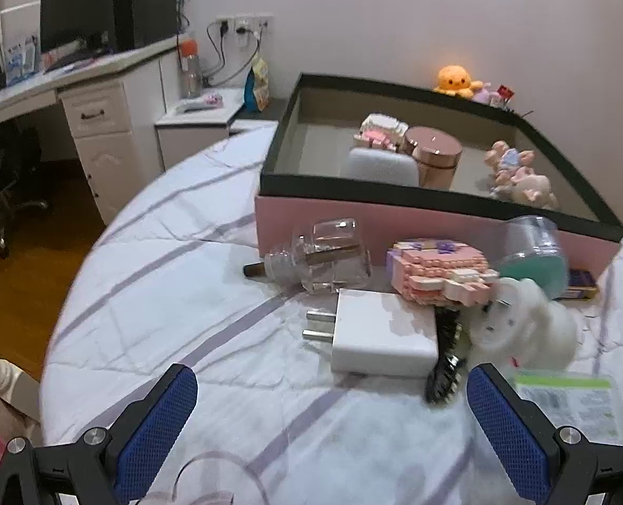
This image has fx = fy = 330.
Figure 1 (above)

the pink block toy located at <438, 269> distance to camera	14.2 centimetres
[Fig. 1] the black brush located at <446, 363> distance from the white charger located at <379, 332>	3.8 centimetres
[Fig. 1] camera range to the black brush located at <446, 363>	14.2 centimetres
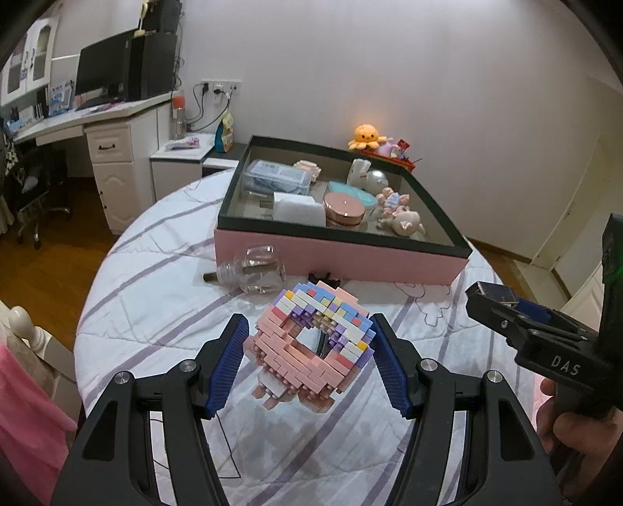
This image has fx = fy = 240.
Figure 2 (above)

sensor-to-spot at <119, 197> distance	91.6 centimetres
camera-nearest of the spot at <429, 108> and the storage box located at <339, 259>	The storage box located at <339, 259>
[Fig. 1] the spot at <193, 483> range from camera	10.1 centimetres
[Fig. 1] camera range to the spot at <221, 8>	104.1 centimetres
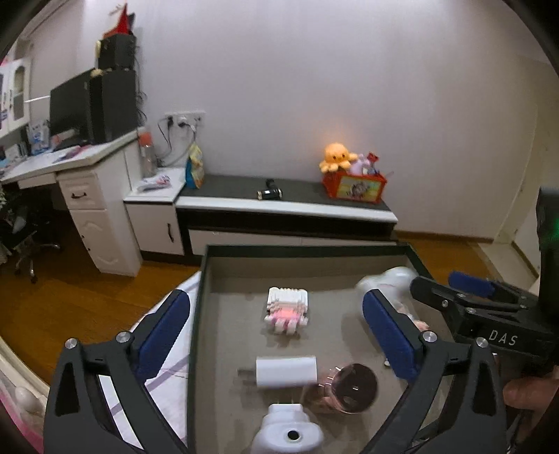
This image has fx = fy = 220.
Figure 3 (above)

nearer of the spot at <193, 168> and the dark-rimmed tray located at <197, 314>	The dark-rimmed tray located at <197, 314>
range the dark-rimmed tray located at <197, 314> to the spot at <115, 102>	111.6 centimetres
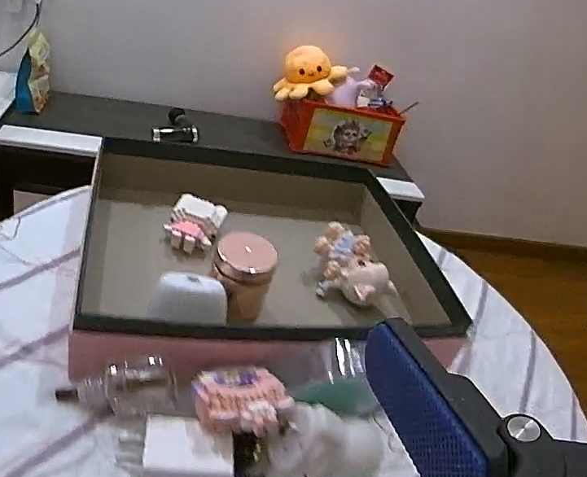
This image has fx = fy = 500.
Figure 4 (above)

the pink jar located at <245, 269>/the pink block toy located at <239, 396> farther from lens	The pink jar
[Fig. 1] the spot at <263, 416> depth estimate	12.7 centimetres
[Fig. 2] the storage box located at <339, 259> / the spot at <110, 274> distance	22.3 centimetres
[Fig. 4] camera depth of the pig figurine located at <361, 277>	40.2 centimetres
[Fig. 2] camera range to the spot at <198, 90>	102.7 centimetres
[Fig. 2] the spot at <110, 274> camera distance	17.2 centimetres
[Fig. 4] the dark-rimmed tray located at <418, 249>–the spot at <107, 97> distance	124.6 centimetres
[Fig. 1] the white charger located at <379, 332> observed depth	14.3 centimetres
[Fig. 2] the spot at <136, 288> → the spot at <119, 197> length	113.7 centimetres
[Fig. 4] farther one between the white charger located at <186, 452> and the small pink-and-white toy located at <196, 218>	The small pink-and-white toy
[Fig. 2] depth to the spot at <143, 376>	12.3 centimetres
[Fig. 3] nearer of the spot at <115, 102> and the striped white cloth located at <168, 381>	The striped white cloth located at <168, 381>
